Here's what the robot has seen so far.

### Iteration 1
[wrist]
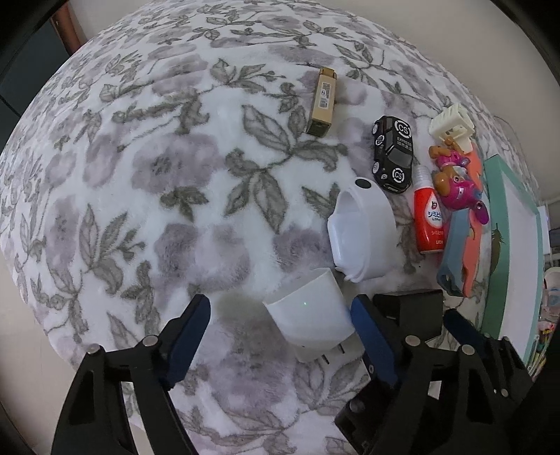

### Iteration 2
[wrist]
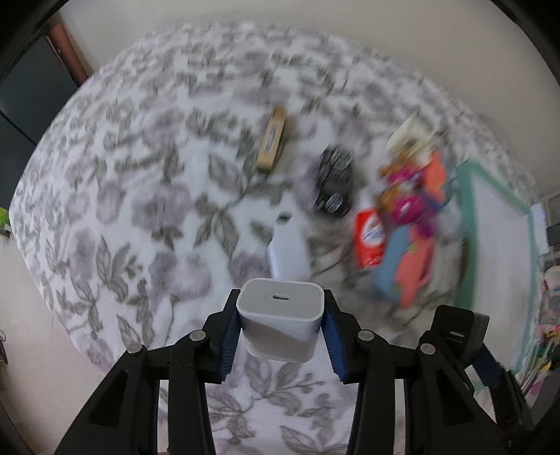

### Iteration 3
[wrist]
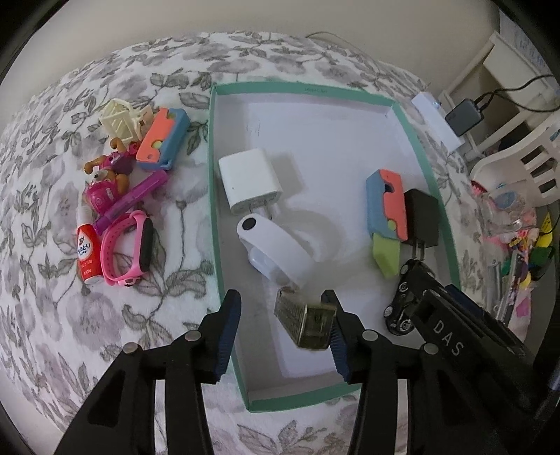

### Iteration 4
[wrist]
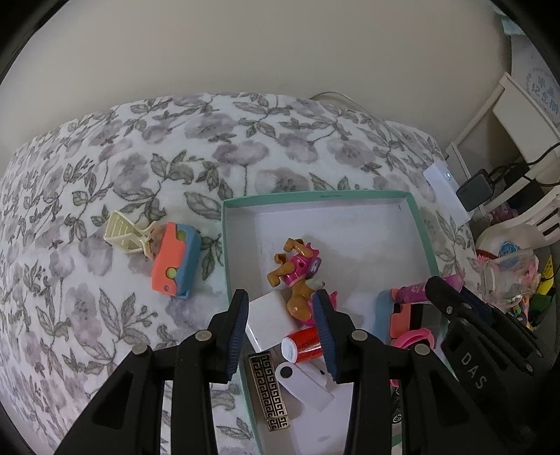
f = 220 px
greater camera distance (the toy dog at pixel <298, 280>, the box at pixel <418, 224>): The box.
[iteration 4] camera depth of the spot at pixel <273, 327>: 17cm.
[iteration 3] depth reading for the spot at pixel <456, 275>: 17cm.
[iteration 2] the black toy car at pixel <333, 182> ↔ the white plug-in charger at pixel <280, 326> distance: 13cm.
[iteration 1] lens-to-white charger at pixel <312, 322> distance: 11cm.
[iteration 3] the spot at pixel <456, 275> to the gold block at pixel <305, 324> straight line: 20cm.
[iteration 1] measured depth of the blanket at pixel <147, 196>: 14cm.
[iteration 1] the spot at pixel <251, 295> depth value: 13cm.
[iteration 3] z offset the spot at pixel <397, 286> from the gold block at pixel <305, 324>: 10cm.
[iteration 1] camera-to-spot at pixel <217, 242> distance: 14cm.
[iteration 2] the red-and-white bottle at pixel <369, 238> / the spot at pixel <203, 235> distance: 15cm.
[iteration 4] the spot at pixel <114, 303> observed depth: 18cm.
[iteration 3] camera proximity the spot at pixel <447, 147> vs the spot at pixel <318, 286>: The spot at pixel <318, 286>.
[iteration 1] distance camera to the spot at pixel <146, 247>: 13cm.
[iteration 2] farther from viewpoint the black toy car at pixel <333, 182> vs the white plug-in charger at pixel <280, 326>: The black toy car.
